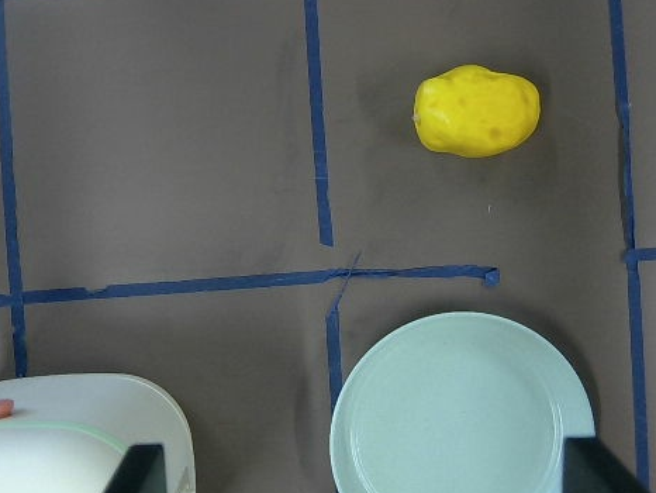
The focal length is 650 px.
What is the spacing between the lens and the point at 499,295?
0.52 m

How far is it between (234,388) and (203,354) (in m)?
0.04

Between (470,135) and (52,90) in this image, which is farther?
(52,90)

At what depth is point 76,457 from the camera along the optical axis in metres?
0.34

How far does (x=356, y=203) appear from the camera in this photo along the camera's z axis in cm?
51.3

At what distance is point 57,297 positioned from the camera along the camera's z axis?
0.51 meters

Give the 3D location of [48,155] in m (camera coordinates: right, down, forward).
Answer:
(-0.218, -0.071, 0.503)

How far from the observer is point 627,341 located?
0.53 metres

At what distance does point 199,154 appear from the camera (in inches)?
19.95

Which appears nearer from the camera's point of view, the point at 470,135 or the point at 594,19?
the point at 470,135

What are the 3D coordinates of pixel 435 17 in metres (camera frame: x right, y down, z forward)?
(0.084, -0.178, 0.505)

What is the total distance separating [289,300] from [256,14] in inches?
8.84

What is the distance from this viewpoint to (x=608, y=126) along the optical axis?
51.4cm

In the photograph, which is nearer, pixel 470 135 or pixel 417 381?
pixel 470 135

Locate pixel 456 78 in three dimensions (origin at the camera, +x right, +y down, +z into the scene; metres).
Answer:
(0.091, -0.119, 0.460)

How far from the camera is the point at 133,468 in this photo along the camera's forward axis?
135 millimetres

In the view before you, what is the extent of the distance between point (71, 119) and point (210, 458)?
0.29 metres

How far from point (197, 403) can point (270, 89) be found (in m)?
0.25

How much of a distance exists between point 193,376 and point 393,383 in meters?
0.16

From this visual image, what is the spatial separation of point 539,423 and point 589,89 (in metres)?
0.26

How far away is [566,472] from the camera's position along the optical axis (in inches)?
5.82
